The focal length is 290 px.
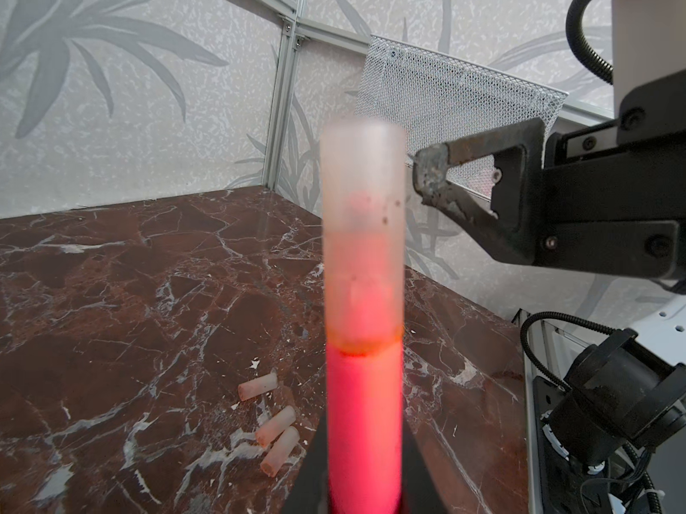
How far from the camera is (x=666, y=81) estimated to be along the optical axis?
92 mm

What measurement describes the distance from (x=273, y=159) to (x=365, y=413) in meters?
0.843

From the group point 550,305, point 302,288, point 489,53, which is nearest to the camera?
point 302,288

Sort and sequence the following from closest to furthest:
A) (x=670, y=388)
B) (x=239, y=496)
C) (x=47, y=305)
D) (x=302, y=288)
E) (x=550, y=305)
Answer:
(x=239, y=496), (x=670, y=388), (x=47, y=305), (x=302, y=288), (x=550, y=305)

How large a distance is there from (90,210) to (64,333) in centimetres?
26.4

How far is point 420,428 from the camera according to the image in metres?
0.317

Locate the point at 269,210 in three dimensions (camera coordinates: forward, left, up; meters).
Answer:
(0.682, 0.166, 0.101)

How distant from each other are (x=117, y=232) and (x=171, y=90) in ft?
0.915

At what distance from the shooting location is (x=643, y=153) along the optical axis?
0.337 ft

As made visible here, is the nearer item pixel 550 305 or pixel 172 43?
pixel 172 43

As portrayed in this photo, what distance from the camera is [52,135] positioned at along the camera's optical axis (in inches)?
18.15

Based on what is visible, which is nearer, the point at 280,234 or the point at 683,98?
the point at 683,98

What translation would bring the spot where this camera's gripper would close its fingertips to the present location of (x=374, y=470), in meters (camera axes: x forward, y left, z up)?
(-0.042, 0.001, 0.014)

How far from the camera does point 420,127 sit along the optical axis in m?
0.601

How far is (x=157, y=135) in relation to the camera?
0.578 metres

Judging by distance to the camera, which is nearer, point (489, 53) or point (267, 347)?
point (267, 347)

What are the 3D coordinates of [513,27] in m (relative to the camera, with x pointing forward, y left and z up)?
(0.497, -0.311, 0.390)

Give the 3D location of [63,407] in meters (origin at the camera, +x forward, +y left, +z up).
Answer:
(0.256, 0.227, -0.115)

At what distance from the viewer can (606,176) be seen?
11.5cm

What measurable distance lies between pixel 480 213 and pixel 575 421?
0.338m

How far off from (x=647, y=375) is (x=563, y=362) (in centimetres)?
25.9

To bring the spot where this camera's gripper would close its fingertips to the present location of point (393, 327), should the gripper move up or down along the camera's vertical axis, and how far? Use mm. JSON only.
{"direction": "up", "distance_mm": 39}

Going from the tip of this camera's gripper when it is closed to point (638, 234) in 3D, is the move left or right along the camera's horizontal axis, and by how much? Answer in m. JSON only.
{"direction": "right", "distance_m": 0.104}

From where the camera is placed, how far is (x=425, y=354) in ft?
1.378

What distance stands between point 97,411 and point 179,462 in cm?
8.3

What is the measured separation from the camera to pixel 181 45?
1.801 ft

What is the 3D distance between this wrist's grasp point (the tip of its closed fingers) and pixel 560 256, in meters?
0.113
